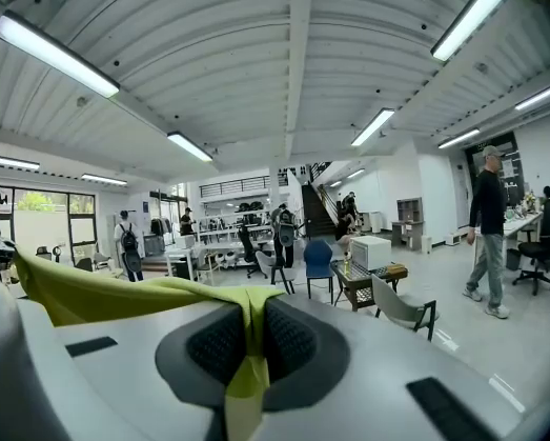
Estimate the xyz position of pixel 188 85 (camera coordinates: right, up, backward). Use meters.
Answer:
(-1.138, 1.867, -1.599)

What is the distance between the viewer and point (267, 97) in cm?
223.0

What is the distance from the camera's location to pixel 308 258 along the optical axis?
2.84 meters

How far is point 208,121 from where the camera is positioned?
256.5 centimetres

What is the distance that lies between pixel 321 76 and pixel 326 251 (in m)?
2.80

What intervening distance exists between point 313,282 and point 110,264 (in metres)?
3.80

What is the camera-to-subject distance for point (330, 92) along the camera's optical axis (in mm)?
2215

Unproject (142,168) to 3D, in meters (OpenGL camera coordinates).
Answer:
(-3.952, 1.548, -3.729)

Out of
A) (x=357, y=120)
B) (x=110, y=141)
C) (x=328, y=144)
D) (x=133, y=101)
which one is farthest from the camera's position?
(x=328, y=144)

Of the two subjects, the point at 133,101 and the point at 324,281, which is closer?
the point at 133,101

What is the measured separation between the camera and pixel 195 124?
2.55 metres

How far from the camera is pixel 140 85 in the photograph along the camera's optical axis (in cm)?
125.8

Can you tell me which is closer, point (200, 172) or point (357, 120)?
point (357, 120)

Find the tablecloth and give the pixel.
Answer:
(128, 298)

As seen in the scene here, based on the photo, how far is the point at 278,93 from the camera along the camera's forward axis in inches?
85.17

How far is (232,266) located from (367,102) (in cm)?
535.6

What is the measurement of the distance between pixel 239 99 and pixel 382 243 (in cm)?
285.3

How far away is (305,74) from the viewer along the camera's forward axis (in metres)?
1.80
